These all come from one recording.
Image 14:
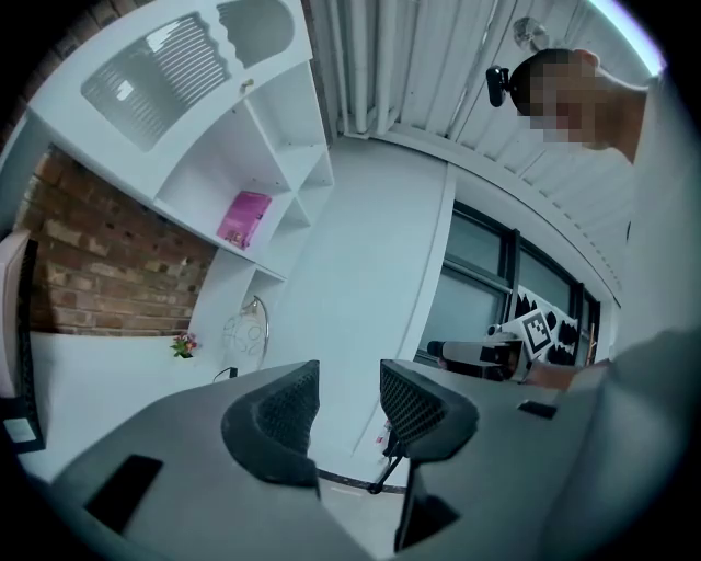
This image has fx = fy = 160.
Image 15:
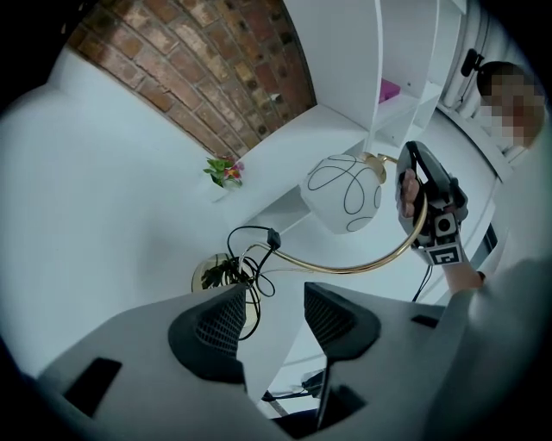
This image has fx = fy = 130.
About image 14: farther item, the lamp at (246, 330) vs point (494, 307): Point (494, 307)
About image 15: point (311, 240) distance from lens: 0.69 m
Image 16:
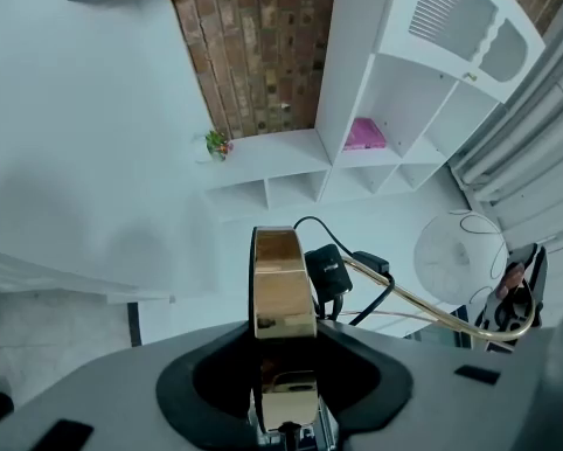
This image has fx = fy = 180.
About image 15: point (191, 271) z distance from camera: 0.20 m
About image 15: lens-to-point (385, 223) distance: 0.58 m
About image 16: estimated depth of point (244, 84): 0.56 m
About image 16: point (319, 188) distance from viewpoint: 0.78 m
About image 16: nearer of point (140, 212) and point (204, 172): Point (140, 212)
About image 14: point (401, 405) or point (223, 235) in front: Point (401, 405)
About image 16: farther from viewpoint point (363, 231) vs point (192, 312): Point (363, 231)
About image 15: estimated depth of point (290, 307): 0.54 m
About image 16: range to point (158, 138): 0.37 m
